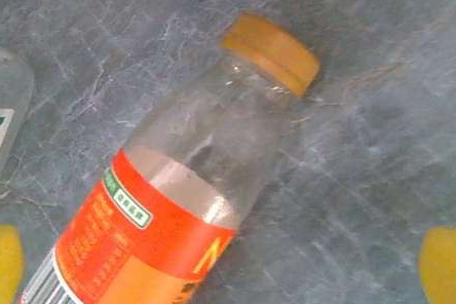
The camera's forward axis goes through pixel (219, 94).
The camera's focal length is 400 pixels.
Work out the vector from the gripper's fingertips to the orange-label bottle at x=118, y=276, giving x, y, z in cm along the camera axes x right, y down, z forward. (-3.6, 3.0, 4.8)
